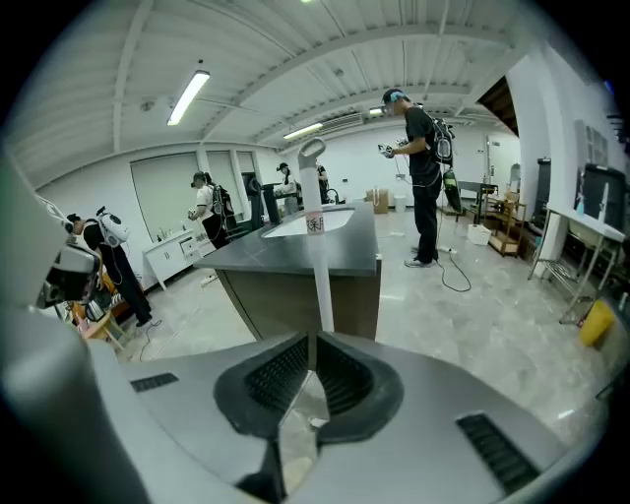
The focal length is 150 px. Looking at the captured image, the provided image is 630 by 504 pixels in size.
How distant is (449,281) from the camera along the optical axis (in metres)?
1.07

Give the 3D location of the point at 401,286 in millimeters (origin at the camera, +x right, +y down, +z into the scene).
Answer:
(756, 267, 1186)

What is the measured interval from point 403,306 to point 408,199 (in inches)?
157.71

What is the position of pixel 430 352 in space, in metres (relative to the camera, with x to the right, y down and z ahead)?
(0.652, 0.543, 0.622)

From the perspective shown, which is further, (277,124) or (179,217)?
(277,124)

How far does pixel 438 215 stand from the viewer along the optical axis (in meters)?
2.77

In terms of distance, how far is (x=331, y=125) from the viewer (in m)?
3.30

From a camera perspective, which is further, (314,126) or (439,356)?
(314,126)

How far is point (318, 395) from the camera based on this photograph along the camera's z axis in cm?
58.5

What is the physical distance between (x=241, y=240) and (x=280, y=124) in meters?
4.13

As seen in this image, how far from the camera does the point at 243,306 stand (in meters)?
0.46

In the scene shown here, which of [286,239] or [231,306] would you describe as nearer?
[286,239]

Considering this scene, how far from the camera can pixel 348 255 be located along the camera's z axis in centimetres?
23.7

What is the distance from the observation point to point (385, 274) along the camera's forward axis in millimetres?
1398

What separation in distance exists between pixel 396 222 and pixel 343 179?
96.16 inches

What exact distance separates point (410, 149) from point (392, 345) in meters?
1.41

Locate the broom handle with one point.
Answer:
(320,265)

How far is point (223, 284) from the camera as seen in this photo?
0.43 meters
